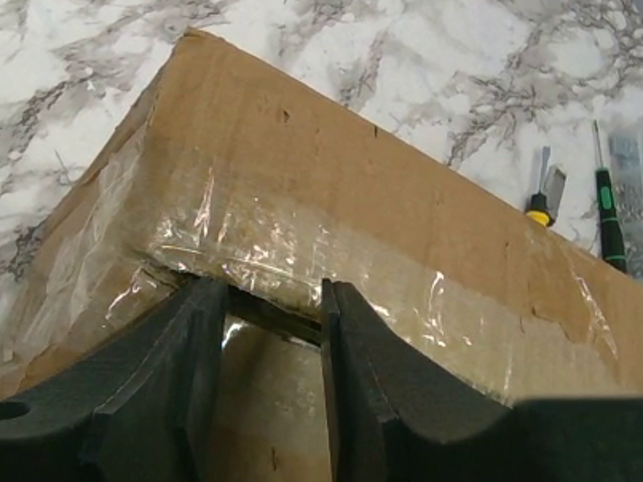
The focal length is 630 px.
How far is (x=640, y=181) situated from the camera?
0.56 m

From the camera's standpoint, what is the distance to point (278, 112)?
0.551ft

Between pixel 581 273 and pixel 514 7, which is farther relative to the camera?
pixel 514 7

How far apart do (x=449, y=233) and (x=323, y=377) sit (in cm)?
6.1

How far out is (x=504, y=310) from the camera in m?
0.19

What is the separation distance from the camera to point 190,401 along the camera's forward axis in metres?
0.12

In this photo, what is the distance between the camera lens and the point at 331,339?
0.417ft

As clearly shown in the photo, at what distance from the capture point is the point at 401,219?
0.18 metres

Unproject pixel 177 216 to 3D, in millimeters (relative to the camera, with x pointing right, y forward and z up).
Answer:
(-34, 145, 6)

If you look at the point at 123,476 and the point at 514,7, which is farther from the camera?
the point at 514,7

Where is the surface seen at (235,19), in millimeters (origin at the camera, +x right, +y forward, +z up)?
(-58, 411, 148)

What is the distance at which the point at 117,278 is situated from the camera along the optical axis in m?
0.14

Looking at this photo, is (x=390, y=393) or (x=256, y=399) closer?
(x=390, y=393)

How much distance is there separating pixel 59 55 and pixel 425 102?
0.27 meters

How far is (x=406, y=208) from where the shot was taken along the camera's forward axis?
183 mm

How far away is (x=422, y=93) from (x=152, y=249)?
1.259 ft

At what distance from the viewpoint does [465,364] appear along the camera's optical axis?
17.7 centimetres

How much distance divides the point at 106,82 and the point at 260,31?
0.12 meters

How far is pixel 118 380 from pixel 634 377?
0.20m

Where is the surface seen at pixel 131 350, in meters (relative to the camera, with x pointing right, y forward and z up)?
(-0.030, 0.098, -0.017)

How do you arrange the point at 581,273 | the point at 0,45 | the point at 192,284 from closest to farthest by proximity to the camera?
1. the point at 192,284
2. the point at 581,273
3. the point at 0,45

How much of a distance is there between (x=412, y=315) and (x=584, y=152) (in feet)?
1.55

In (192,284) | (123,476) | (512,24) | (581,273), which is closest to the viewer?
(123,476)
